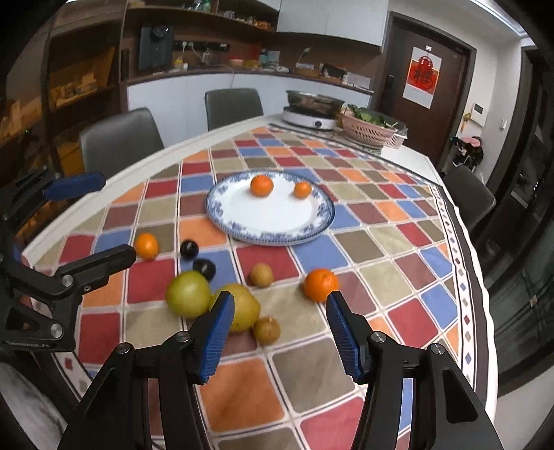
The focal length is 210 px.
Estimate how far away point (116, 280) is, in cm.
21.4
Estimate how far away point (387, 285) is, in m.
0.267
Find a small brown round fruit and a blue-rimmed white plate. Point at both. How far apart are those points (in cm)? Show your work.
Small brown round fruit: at (266, 330), depth ≈ 18.5 cm
Blue-rimmed white plate: at (276, 219), depth ≈ 33.4 cm
Difference across the image ≈ 11.5 cm
Depth difference = 33.4 - 18.5 = 14.9 cm
Straight-line distance = √(difference across the image² + depth difference²) = √(11.5² + 14.9²) = 18.8 cm
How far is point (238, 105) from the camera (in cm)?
90.5
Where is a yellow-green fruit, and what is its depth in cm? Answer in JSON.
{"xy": [187, 293], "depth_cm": 18.0}
